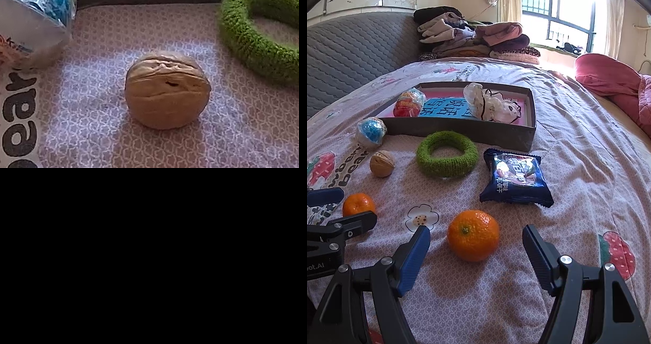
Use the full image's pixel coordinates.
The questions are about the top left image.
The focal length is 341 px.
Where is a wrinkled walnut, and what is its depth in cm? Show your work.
Position in the image: (166, 98)
Edge pixels: (124, 91), (211, 91)
Span in the image = 211 - 124 = 87 px
True span ~ 3.5 cm
Depth = focal length * true span / span in the image = 341 * 3.5 / 87 = 13.7 cm
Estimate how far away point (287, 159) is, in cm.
14.1
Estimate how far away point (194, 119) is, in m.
0.141
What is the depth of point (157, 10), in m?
0.195
